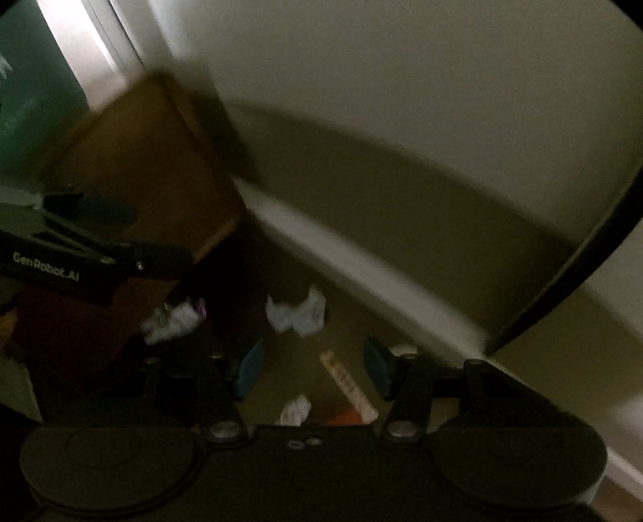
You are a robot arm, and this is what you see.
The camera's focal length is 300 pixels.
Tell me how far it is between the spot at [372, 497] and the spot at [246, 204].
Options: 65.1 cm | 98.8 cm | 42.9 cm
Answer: 65.1 cm
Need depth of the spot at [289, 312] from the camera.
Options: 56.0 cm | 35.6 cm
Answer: 56.0 cm
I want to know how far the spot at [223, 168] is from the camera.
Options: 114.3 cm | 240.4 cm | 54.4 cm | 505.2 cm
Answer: 54.4 cm
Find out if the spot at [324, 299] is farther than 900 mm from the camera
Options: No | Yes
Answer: No
